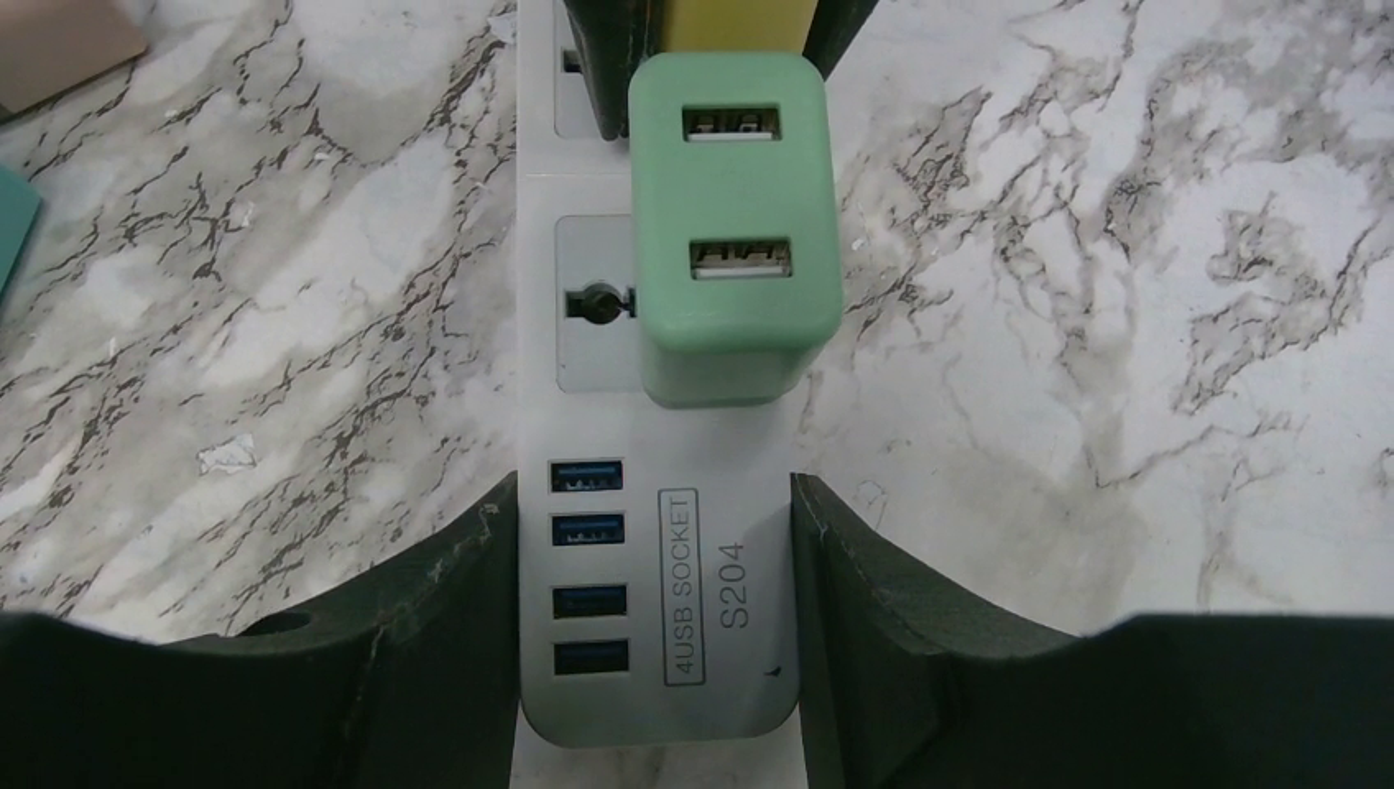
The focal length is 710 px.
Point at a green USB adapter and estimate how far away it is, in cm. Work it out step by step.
Position in the image: (738, 286)
Endpoints: (635, 232), (836, 224)
Apparent span = √((836 - 635)² + (232 - 224)²) = 201 px
Actual span ≈ 2.6 cm
Depth = focal length × actual span / apparent span = 710 × 2.6 / 201 = 9.2 cm
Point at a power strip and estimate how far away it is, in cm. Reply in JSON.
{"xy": [655, 571], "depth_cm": 12.4}
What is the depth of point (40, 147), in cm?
15.9
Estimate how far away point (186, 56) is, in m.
0.168
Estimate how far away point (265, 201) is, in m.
0.163
